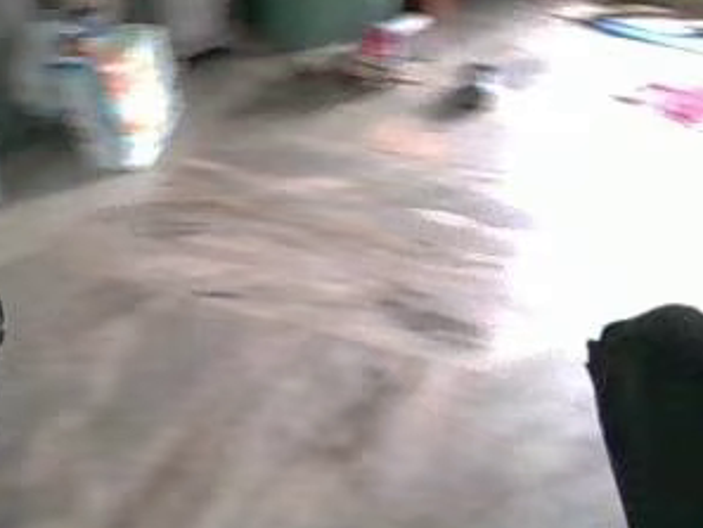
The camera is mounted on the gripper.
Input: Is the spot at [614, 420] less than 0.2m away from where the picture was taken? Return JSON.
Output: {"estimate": true}
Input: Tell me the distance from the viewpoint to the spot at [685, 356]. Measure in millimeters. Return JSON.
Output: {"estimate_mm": 91}
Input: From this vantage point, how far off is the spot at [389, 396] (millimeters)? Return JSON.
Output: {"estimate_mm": 1225}
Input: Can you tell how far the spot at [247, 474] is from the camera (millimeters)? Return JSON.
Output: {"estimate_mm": 1092}
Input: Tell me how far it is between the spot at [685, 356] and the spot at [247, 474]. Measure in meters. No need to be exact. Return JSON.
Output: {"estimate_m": 1.04}
